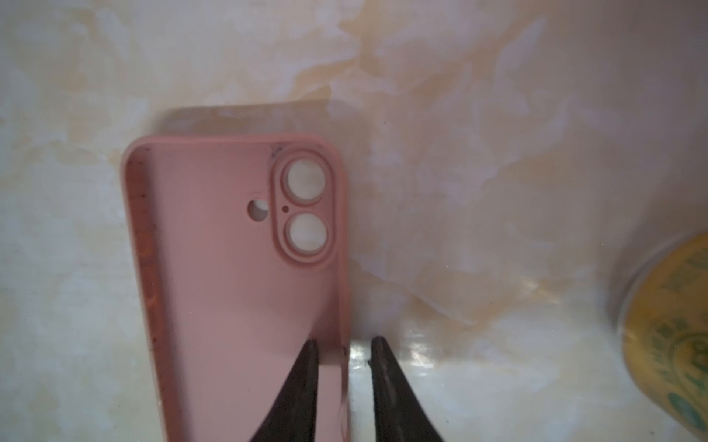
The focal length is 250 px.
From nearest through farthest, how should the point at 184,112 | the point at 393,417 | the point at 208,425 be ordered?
the point at 393,417 → the point at 184,112 → the point at 208,425

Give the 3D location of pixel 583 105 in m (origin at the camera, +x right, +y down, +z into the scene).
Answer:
(0.076, -0.032, 0.078)

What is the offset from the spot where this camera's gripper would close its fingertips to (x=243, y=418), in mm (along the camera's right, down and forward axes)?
(-44, 32, 11)

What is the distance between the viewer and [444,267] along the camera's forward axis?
0.09 m

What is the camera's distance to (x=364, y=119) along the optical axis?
8.3cm

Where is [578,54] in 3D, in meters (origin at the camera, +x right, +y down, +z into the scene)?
(0.072, -0.046, 0.076)

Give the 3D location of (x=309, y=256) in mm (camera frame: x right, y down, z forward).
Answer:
(-13, 15, 90)

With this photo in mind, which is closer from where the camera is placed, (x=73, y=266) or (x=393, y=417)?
(x=393, y=417)

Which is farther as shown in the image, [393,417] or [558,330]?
[558,330]

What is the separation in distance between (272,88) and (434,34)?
55 mm

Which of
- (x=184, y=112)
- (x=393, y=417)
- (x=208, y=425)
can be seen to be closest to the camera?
(x=393, y=417)

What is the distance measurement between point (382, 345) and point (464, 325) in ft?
0.11

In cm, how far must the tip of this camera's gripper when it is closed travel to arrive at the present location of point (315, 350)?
1.3

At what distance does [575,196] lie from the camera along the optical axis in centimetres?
8.3

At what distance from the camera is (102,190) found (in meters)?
0.09

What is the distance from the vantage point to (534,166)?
0.08m

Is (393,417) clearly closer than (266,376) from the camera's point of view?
Yes

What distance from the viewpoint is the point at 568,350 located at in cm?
9.3

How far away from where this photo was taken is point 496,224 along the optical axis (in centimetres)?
8.6

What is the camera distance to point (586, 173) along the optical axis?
82mm

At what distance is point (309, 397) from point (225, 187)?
0.237ft

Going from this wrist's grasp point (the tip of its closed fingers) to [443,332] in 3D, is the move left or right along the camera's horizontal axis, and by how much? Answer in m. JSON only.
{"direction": "right", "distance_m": 0.037}

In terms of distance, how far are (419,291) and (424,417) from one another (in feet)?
0.13

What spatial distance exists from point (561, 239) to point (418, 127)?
62mm

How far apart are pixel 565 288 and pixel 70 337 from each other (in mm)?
199

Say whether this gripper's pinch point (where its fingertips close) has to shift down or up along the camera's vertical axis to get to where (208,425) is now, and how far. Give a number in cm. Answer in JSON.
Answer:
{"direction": "down", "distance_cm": 3.6}

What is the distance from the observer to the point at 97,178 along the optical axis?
0.09 m
